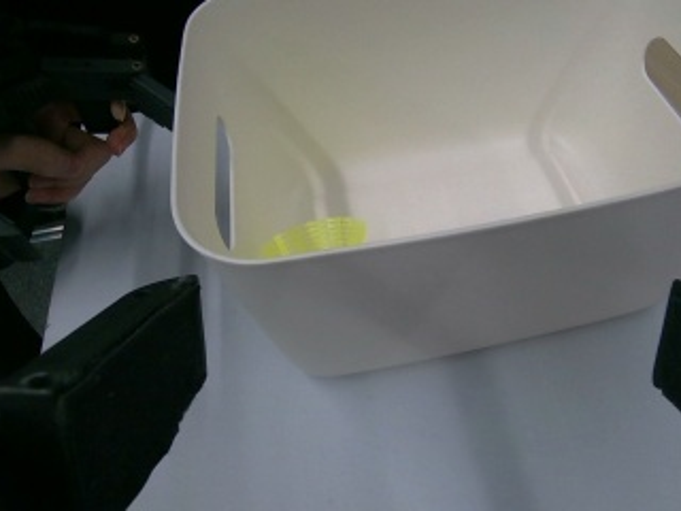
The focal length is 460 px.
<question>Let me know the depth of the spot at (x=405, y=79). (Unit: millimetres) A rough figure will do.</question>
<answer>Around 313 mm.</answer>
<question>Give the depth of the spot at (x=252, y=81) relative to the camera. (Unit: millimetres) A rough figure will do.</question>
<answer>Around 287 mm.</answer>
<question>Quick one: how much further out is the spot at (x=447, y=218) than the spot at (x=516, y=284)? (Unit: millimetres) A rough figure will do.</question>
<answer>Around 134 mm.</answer>
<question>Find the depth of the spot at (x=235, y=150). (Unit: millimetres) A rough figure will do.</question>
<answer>Around 269 mm.</answer>
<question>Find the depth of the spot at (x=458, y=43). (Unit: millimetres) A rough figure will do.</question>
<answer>Around 299 mm.</answer>
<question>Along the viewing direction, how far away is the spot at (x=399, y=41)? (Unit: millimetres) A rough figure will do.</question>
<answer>Around 293 mm.</answer>
